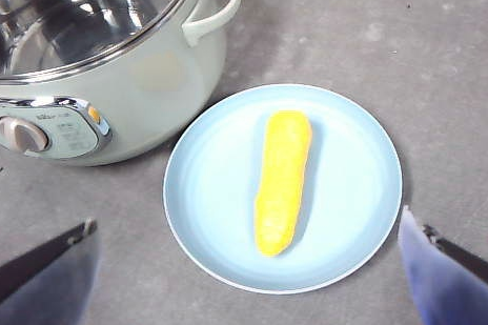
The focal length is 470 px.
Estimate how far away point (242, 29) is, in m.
0.54
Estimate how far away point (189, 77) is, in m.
0.41
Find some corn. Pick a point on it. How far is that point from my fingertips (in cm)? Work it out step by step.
Where the fingertips would meet: pixel (253, 231), depth ~ 13.4 cm
Corn: pixel (282, 179), depth ~ 38.3 cm
Forward = object depth - fingertip depth = 38.3 - 13.4 = 24.9 cm
Right of the fingertips ~ 2.3 cm
Down from the fingertips ~ 0.6 cm
Distance = sqrt(forward**2 + right**2 + down**2) = sqrt(24.9**2 + 2.3**2 + 0.6**2) = 25.0 cm
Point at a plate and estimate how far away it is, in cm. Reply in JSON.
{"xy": [350, 163], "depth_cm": 41.6}
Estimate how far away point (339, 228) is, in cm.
38.4
